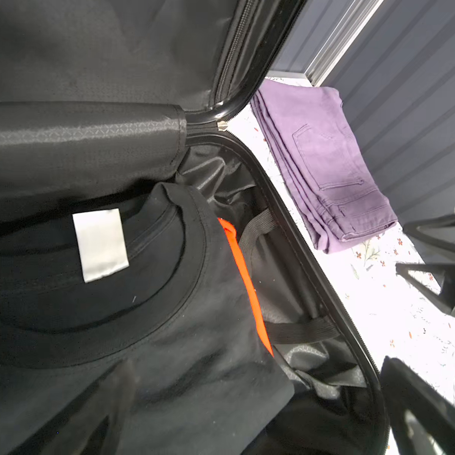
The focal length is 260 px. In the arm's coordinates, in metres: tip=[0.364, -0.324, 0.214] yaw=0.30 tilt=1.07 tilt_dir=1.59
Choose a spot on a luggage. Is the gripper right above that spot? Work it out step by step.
Luggage: at (60, 105)
Spot straight below the gripper: (181, 383)
Error right in the picture ≈ -0.121 m
Error up in the picture ≈ 0.162 m
Picture right, in the arm's axes = (cos(yaw), sin(yaw)) = (cos(0.30), sin(0.30)) = (0.955, 0.296)
Picture up, in the arm's axes = (-sin(yaw), cos(yaw)) = (-0.296, 0.955)
Move = error right · picture right + error up · picture up = -0.121 · (0.955, 0.296) + 0.162 · (-0.296, 0.955) = (-0.164, 0.119) m
Target = tip + move = (0.364, -0.324) + (-0.164, 0.119) = (0.200, -0.205) m
Distance to move = √((-0.164)² + 0.119²) = 0.203 m
Lined up (within 0.02 m)? 0.203 ≥ 0.02, so no
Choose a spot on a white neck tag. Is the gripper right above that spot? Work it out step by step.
White neck tag: at (98, 226)
Spot straight below the gripper: (181, 383)
Error right in the picture ≈ -0.077 m
Error up in the picture ≈ 0.095 m
Picture right, in the arm's axes = (cos(yaw), sin(yaw)) = (cos(0.30), sin(0.30)) = (0.955, 0.296)
Picture up, in the arm's axes = (-sin(yaw), cos(yaw)) = (-0.296, 0.955)
Move = error right · picture right + error up · picture up = -0.077 · (0.955, 0.296) + 0.095 · (-0.296, 0.955) = (-0.102, 0.068) m
Target = tip + move = (0.364, -0.324) + (-0.102, 0.068) = (0.262, -0.256) m
Distance to move = √((-0.102)² + 0.068²) = 0.123 m
Lined up (within 0.02 m)? 0.123 ≥ 0.02, so no
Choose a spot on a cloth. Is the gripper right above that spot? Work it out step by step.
Cloth: at (345, 211)
Spot straight below the gripper: (181, 383)
Error right in the picture ≈ 0.267 m
Error up in the picture ≈ 0.250 m
Picture right, in the arm's axes = (cos(yaw), sin(yaw)) = (cos(0.30), sin(0.30)) = (0.955, 0.296)
Picture up, in the arm's axes = (-sin(yaw), cos(yaw)) = (-0.296, 0.955)
Move = error right · picture right + error up · picture up = 0.267 · (0.955, 0.296) + 0.250 · (-0.296, 0.955) = (0.181, 0.318) m
Target = tip + move = (0.364, -0.324) + (0.181, 0.318) = (0.545, -0.006) m
Distance to move = √(0.181² + 0.318²) = 0.366 m
Lined up (within 0.02 m)? 0.366 ≥ 0.02, so no
